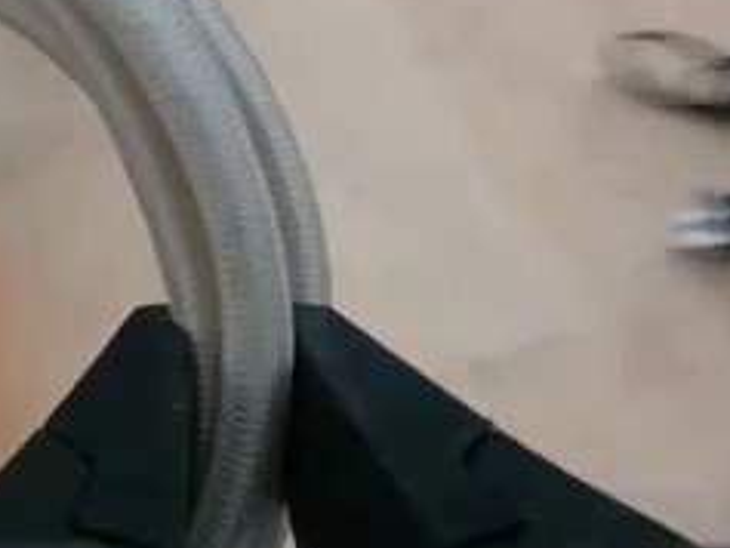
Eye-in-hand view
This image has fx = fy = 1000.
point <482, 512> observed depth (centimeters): 6.7
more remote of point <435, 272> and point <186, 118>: point <435, 272>
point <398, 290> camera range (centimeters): 40.2
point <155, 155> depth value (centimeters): 9.4
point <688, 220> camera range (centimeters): 42.0
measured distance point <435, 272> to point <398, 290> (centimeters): 1.7
